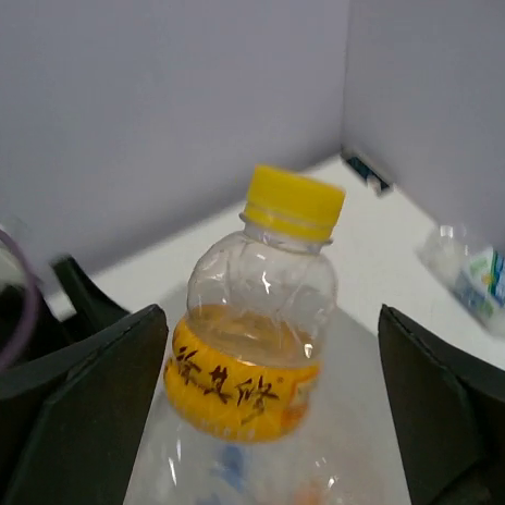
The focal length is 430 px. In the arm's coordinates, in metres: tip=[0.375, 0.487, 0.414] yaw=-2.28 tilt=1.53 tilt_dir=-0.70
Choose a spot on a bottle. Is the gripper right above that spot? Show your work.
Bottle: pixel (259, 391)
Going straight down, the gripper lands at: (271, 315)
Error right in the picture ≈ -0.003 m
Error up in the picture ≈ -0.029 m
Picture right, in the arm's axes = (cos(yaw), sin(yaw)) = (cos(-2.28), sin(-2.28)) = (-0.651, -0.759)
Picture up, in the arm's axes = (-sin(yaw), cos(yaw)) = (0.759, -0.651)
Move = error right * picture right + error up * picture up = -0.003 * (-0.651, -0.759) + (-0.029) * (0.759, -0.651) = (-0.020, 0.021) m
Goal = tip + move = (0.375, 0.487) + (-0.020, 0.021) = (0.355, 0.508) m
Distance to move = sqrt((-0.020)^2 + 0.021^2) = 0.029 m
Lined up (within 0.02 m)? 0.029 >= 0.02, so no
